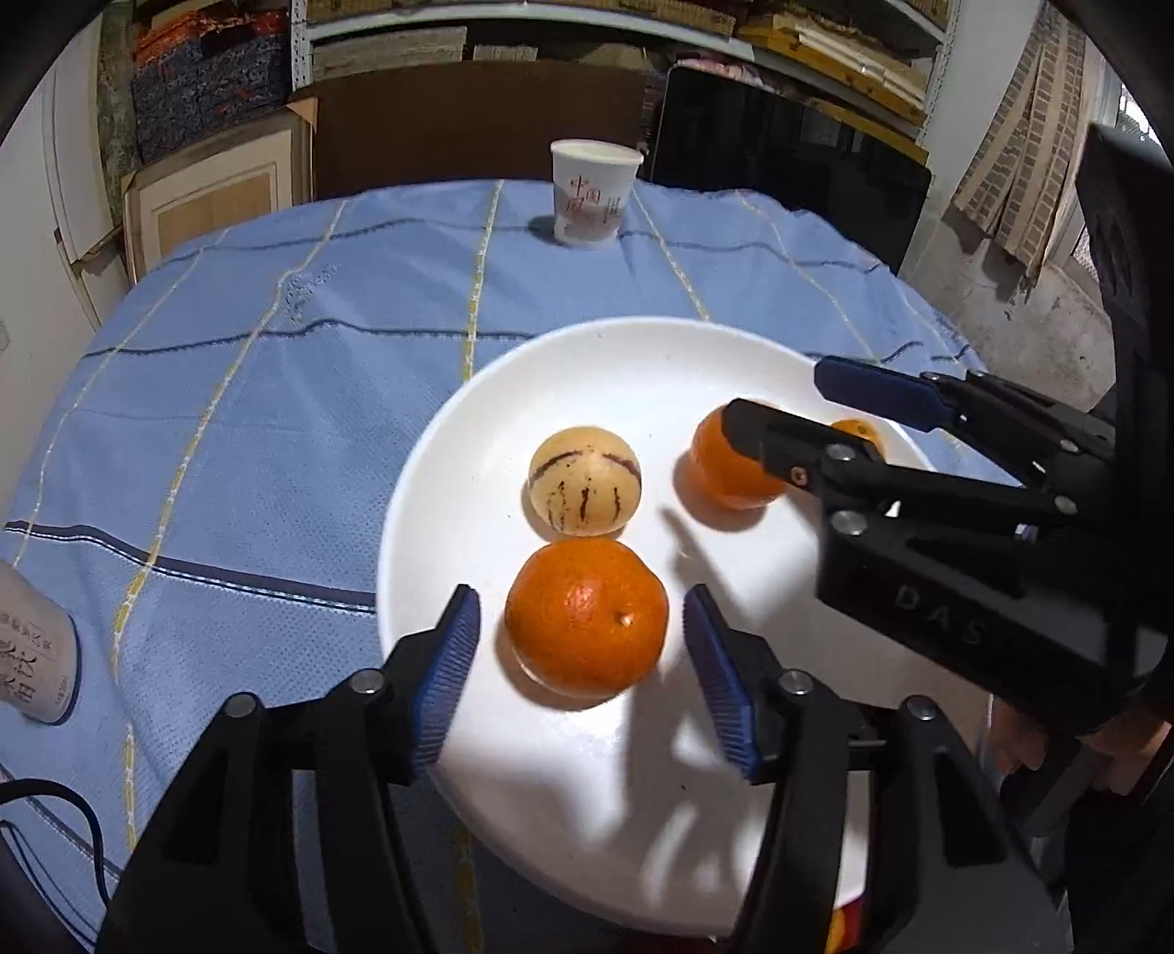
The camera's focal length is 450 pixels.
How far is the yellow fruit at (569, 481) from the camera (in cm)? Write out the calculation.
Physical size: about 3.9 cm
Edge pixels: (528, 481), (640, 481)
Size in the image = 640 - 528 = 112 px
Depth = focal length * physical size / size in the image = 450 * 3.9 / 112 = 15.7 cm
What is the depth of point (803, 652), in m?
0.154
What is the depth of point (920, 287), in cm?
119.7
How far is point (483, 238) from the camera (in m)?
0.328
